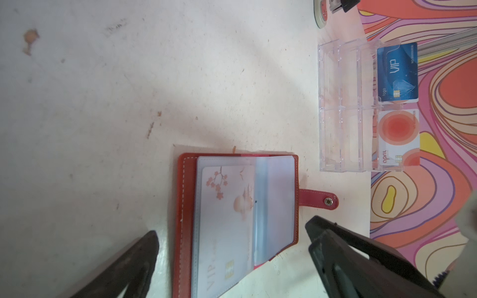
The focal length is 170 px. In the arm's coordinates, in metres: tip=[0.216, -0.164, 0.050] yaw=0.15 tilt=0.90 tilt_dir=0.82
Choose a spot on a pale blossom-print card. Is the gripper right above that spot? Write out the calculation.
Pale blossom-print card: pixel (227, 201)
Where the gripper would land: (209, 227)
Offset right in the picture ≈ 0.016 m
Offset up in the picture ≈ 0.014 m
Picture right, in the arm's axes = (cos(yaw), sin(yaw)) = (cos(0.15), sin(0.15)) = (0.989, 0.149)
Picture up, in the arm's axes = (-sin(yaw), cos(yaw)) = (-0.149, 0.989)
Move = offset right × picture right + offset up × picture up = 0.016 × (0.989, 0.149) + 0.014 × (-0.149, 0.989) = (0.014, 0.016) m
Goal = tip + move = (0.216, -0.164) + (0.014, 0.016) = (0.230, -0.148) m
Length of the move = √(0.014² + 0.016²) = 0.021 m
Lined up (within 0.02 m)? 0.021 ≥ 0.02, so no
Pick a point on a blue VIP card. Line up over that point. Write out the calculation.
Blue VIP card: pixel (398, 87)
Where the gripper would land: (209, 227)
Offset right in the picture ≈ 0.301 m
Offset up in the picture ≈ 0.146 m
Picture right, in the arm's axes = (cos(yaw), sin(yaw)) = (cos(0.15), sin(0.15)) = (0.989, 0.149)
Picture up, in the arm's axes = (-sin(yaw), cos(yaw)) = (-0.149, 0.989)
Move = offset right × picture right + offset up × picture up = 0.301 × (0.989, 0.149) + 0.146 × (-0.149, 0.989) = (0.276, 0.189) m
Goal = tip + move = (0.216, -0.164) + (0.276, 0.189) = (0.492, 0.025) m
Length of the move = √(0.276² + 0.189²) = 0.335 m
Already lined up (within 0.02 m)? 0.335 ≥ 0.02, so no
